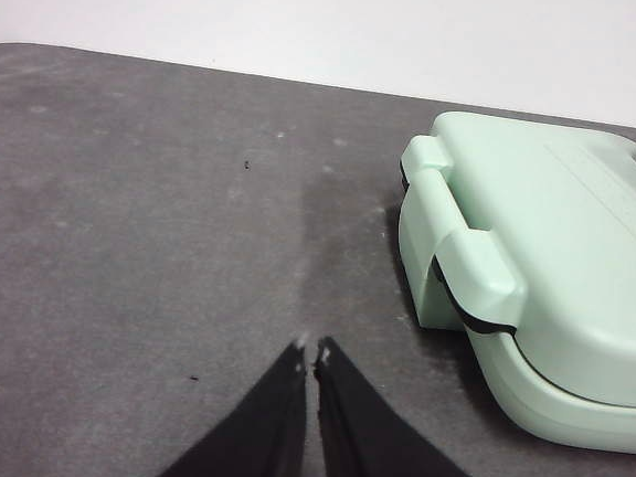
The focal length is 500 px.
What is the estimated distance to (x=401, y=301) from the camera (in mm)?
328

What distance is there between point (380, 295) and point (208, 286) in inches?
4.38

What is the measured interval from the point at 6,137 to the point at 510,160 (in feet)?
1.333

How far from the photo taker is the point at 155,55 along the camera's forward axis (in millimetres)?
664

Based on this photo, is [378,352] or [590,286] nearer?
[590,286]

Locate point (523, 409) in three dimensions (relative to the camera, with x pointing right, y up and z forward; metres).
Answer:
(0.091, -0.076, 0.224)

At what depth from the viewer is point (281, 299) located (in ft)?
1.024

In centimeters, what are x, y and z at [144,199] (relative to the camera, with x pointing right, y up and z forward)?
(-13.3, 3.0, 38.2)

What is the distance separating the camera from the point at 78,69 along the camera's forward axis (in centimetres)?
59.9

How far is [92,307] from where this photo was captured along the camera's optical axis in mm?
282

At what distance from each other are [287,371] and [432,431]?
0.175m

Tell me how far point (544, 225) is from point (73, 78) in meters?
0.530

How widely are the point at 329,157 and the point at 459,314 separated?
0.291 meters

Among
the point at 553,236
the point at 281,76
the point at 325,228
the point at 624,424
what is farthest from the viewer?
the point at 281,76

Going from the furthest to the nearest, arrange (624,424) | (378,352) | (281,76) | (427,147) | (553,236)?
(281,76) → (427,147) → (378,352) → (553,236) → (624,424)

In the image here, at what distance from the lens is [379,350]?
0.289 metres

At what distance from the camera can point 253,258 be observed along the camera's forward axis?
34.1cm

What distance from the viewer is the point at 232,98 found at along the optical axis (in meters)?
0.593

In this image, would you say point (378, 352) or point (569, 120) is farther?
point (569, 120)

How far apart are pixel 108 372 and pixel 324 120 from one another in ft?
1.319

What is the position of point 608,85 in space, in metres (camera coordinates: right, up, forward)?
(0.412, 0.217, 0.716)

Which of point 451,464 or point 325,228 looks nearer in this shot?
point 451,464

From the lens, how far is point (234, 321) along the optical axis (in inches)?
11.40
